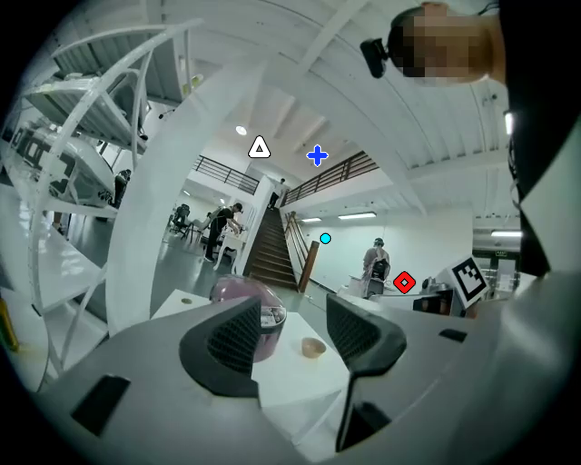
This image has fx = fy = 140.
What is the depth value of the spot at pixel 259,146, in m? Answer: 6.60
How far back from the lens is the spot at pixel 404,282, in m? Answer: 2.24
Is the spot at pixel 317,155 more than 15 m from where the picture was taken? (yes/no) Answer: no
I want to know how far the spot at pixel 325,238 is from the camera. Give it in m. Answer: 4.98
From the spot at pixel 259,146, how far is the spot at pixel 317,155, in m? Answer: 3.21
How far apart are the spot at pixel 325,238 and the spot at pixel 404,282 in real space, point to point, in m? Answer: 3.05
